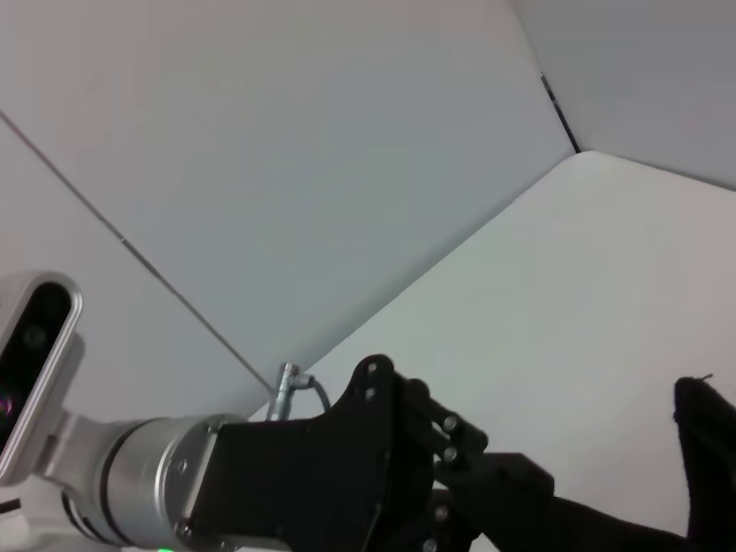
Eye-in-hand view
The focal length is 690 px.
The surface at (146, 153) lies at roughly 0.59 meters from the camera.
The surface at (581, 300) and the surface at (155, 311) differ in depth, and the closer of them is the surface at (581, 300).
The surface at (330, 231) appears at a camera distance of 0.68 meters.
